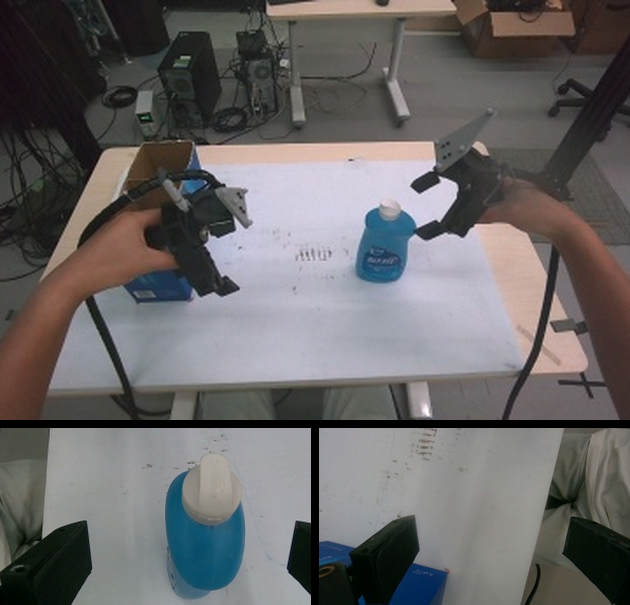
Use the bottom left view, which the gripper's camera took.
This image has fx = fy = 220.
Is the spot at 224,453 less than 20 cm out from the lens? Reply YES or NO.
NO
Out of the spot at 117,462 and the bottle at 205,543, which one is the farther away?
spot at 117,462
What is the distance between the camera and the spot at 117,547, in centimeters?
30.2
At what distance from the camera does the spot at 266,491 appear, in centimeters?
32.1
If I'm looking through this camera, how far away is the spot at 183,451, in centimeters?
35.7
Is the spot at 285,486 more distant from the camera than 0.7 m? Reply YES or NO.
NO
